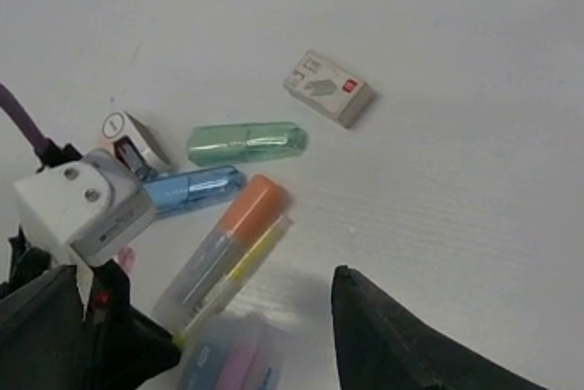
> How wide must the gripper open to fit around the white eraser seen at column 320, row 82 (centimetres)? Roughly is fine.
~3 cm.
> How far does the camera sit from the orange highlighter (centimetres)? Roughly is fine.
~43 cm.
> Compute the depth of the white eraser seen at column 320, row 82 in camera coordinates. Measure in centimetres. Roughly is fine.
~44 cm.
